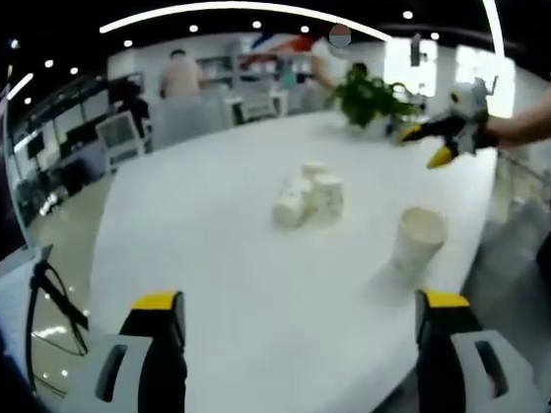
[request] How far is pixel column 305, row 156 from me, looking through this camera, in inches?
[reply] 27 in.
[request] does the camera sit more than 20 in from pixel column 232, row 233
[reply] No.
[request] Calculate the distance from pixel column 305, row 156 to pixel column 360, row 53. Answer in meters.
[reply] Around 6.04 m, point to point.
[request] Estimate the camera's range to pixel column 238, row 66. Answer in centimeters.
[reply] It's roughly 415 cm from the lens.
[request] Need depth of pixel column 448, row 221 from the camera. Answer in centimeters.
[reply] It's 35 cm away.
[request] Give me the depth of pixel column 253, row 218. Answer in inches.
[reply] Looks like 17 in.
